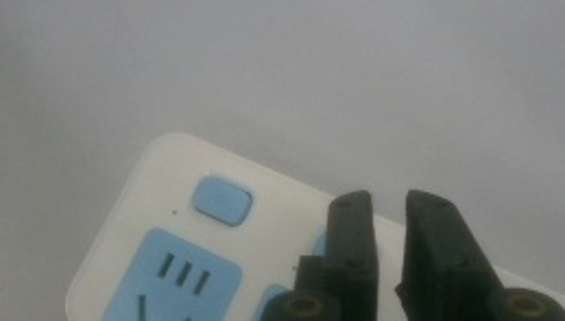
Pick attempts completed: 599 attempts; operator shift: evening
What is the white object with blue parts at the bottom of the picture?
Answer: A power strip
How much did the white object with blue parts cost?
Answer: I can't tell its price from the photo.
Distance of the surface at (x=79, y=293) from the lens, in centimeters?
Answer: 15.2 cm.
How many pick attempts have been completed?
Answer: 599 pick attempts have been completed.
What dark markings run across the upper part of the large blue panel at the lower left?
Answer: It has three short, dark parallel slots in a row.
